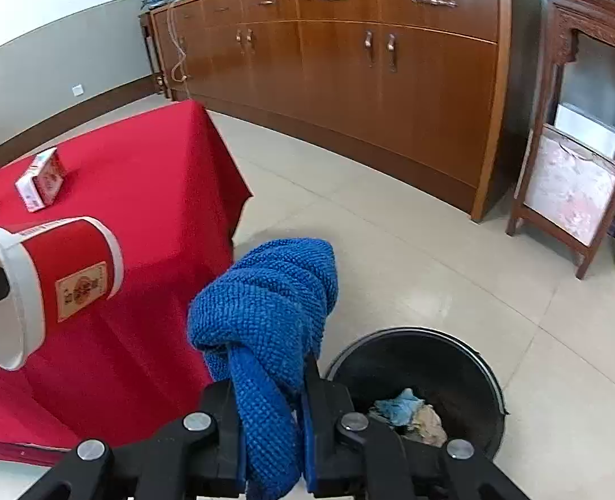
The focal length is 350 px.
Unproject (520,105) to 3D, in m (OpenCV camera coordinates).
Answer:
(0.680, -0.454, 0.872)

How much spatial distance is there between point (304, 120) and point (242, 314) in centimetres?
142.7

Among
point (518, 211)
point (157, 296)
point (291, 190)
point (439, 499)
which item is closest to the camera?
point (439, 499)

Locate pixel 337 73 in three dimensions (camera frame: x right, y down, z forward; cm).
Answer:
(11.8, -63.2, 112.9)

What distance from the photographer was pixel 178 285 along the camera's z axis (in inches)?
10.43

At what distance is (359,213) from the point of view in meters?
1.06

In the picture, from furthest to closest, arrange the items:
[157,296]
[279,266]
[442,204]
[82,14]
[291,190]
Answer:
[82,14] > [291,190] > [442,204] > [157,296] > [279,266]

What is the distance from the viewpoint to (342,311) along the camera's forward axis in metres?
0.78

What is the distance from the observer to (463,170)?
3.180 ft

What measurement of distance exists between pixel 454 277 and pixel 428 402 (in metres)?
0.41

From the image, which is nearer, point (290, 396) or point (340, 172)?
point (290, 396)

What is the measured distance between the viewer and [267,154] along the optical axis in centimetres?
141.6

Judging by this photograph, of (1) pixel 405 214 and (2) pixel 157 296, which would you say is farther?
(1) pixel 405 214

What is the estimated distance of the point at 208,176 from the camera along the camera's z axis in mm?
518

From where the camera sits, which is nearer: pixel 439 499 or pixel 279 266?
pixel 439 499

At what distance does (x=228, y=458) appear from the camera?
0.06 m

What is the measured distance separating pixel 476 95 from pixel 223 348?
3.197ft

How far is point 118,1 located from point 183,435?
10.284ft

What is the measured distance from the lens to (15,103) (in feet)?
5.92

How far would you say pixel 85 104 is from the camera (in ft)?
7.33

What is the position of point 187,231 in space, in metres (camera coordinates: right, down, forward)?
(-0.106, -0.017, 0.294)

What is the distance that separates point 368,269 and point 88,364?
69.9cm

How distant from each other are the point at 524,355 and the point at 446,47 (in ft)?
2.63
